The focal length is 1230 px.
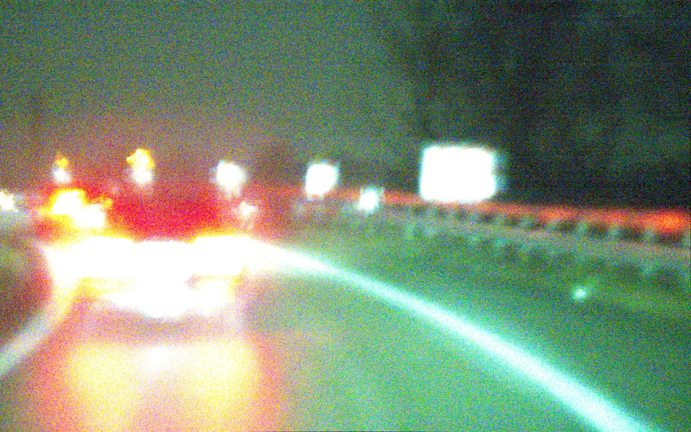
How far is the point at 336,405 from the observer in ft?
28.9

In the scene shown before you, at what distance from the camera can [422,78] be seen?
27817mm

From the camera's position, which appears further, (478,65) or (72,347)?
(478,65)

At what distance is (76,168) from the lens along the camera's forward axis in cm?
5570

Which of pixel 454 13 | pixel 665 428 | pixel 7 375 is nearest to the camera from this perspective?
pixel 665 428

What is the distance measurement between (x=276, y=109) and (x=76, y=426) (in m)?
27.4

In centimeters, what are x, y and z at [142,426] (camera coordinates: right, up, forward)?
(-131, -139, 806)

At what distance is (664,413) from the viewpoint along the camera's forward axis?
843cm

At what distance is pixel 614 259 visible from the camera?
1810 cm

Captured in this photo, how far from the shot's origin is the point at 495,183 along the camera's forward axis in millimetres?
28146

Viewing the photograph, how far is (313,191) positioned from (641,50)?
12314 millimetres

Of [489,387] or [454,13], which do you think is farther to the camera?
[454,13]

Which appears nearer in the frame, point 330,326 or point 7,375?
point 7,375

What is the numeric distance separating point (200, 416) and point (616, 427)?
109 inches

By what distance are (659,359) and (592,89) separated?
17765 millimetres

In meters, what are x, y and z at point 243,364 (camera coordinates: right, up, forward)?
(-0.88, -1.34, 10.87)

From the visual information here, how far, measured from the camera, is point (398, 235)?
28.3m

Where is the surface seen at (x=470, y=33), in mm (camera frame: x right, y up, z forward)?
(2866, 3980, 27740)

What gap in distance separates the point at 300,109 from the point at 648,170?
60.5ft

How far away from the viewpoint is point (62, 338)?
42.7ft

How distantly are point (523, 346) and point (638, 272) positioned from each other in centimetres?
640

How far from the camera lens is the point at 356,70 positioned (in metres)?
35.1

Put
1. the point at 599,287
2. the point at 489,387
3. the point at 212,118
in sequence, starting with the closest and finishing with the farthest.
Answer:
the point at 489,387 < the point at 599,287 < the point at 212,118
